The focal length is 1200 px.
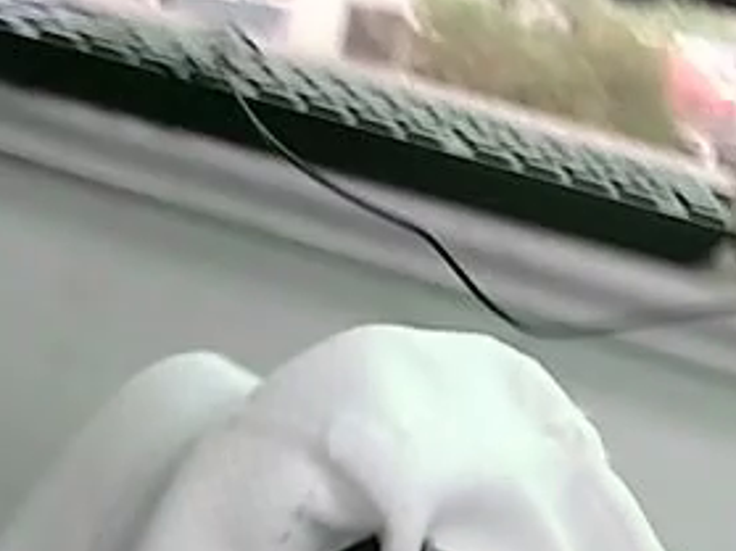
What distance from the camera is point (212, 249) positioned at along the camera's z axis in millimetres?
521

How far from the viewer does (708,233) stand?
0.466 m

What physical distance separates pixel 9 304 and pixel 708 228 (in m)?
0.306

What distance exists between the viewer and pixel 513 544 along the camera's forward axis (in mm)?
145

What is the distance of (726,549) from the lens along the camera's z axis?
511 mm

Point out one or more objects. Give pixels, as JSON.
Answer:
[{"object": "dark keyboard", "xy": [196, 77]}, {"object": "thin black cable", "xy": [452, 262]}]

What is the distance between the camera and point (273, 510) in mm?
140

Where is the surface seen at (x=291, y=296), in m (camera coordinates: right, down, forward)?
(-0.033, 0.009, 0.523)

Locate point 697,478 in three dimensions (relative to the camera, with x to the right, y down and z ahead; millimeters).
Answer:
(142, 87, 505)

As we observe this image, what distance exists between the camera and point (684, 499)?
1.665 feet

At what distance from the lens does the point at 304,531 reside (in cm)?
13.9

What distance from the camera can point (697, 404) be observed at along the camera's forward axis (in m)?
0.495
